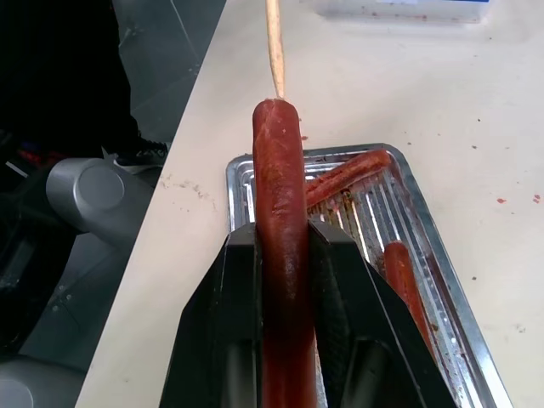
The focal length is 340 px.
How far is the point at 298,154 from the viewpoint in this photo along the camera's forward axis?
0.317 feet

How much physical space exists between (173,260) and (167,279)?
0.013m

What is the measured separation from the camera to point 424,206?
231 millimetres

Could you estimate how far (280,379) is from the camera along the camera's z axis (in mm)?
82

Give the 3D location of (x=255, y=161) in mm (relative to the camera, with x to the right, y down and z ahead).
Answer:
(-3, -12, 97)

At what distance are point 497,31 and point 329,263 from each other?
1.382 ft

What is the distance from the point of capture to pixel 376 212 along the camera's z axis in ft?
0.769

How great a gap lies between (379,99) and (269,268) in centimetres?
26.3

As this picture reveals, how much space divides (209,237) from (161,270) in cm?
3.6

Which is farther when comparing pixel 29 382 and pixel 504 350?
pixel 29 382

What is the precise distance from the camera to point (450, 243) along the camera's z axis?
231mm

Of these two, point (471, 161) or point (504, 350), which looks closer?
point (504, 350)

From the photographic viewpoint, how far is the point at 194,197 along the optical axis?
0.241 m

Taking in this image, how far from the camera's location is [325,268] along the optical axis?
74 millimetres

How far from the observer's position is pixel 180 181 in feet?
0.815

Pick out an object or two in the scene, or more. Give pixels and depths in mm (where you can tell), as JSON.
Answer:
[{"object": "wooden skewer", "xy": [274, 43]}, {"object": "sausage", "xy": [280, 213], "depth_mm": 88}, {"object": "tray", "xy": [459, 315], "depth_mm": 192}]

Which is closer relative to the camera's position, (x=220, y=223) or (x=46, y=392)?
(x=220, y=223)

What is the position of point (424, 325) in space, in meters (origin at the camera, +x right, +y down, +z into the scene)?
(0.087, 0.068, 0.186)
